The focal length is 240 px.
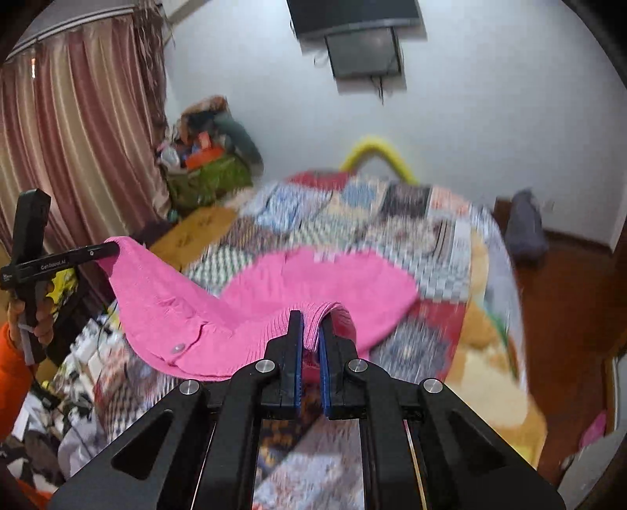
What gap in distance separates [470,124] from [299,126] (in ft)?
3.587

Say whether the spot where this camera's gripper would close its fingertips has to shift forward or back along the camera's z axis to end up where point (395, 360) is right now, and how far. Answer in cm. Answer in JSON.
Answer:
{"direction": "forward", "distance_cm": 16.3}

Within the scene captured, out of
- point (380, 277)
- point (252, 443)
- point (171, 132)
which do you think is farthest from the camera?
point (171, 132)

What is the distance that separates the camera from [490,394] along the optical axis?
0.682 ft

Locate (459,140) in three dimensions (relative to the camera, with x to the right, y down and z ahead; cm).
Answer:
(88.6, -68.8, 106.6)

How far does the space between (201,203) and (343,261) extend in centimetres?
153.5

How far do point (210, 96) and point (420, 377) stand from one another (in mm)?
2142

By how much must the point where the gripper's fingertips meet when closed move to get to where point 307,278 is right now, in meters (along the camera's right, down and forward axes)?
(0.001, -0.003, 0.298)

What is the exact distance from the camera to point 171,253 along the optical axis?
0.818 m

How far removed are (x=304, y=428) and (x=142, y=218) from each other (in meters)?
1.867

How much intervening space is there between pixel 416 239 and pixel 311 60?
1329 millimetres

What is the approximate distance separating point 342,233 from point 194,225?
0.679 m

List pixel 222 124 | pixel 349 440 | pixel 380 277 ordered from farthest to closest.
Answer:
pixel 222 124, pixel 380 277, pixel 349 440

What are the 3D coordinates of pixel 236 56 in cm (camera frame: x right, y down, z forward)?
(-50.3, -146.0, 122.9)

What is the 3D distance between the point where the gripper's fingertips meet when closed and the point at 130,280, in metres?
0.213

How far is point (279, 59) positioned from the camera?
116.9 centimetres

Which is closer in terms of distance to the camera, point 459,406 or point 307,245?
point 459,406

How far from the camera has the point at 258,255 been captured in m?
0.695

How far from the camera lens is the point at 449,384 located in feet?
0.799

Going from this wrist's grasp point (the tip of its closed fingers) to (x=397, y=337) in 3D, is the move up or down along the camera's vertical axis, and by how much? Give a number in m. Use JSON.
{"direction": "down", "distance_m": 0.072}

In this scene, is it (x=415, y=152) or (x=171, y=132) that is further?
(x=171, y=132)

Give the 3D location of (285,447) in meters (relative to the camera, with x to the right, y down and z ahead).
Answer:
(-0.024, 0.210, 0.212)

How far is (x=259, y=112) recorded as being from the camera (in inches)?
58.73

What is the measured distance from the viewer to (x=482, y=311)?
1.004 ft

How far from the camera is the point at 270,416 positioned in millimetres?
64

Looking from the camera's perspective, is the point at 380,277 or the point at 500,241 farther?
the point at 500,241

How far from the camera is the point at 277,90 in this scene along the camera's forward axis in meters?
1.336
